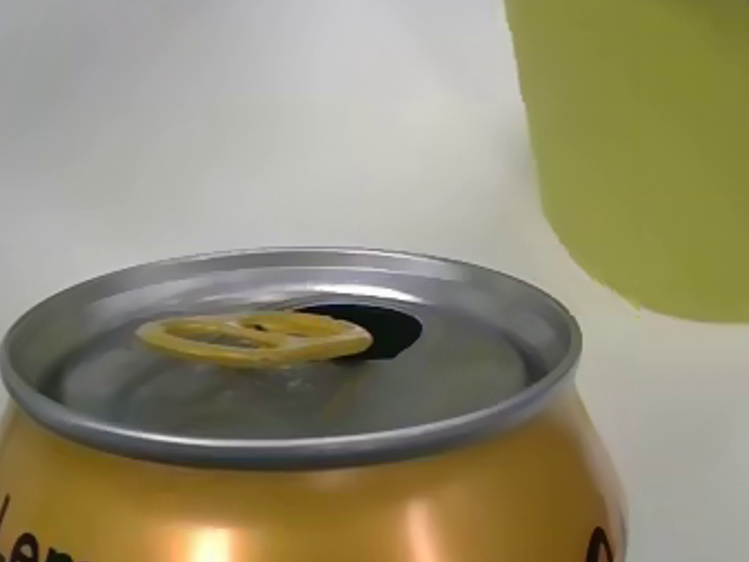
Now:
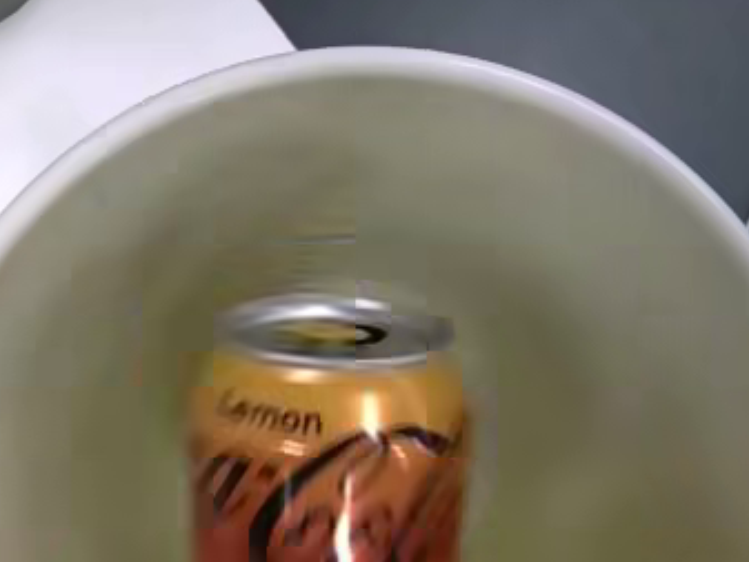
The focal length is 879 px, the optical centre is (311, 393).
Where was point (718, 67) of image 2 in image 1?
out of view
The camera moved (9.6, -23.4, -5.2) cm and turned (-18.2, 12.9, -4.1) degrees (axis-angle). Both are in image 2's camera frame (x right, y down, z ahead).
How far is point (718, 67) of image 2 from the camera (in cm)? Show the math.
Match in image 1: out of view, so can't triangulate
Depth ≈ 105.3 cm
